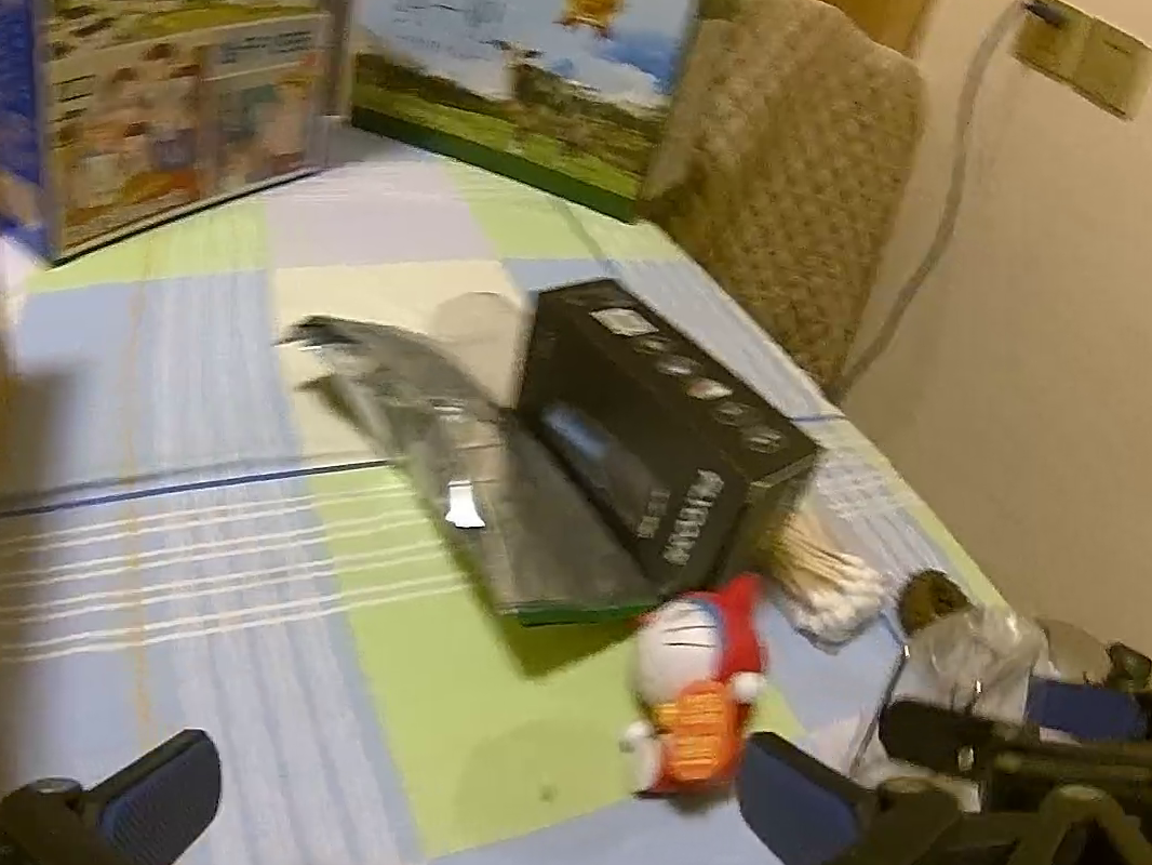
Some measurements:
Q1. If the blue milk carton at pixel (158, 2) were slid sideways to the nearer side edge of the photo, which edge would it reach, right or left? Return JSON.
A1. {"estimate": "left"}

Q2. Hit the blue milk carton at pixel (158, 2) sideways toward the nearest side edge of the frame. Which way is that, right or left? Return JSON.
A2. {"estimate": "left"}

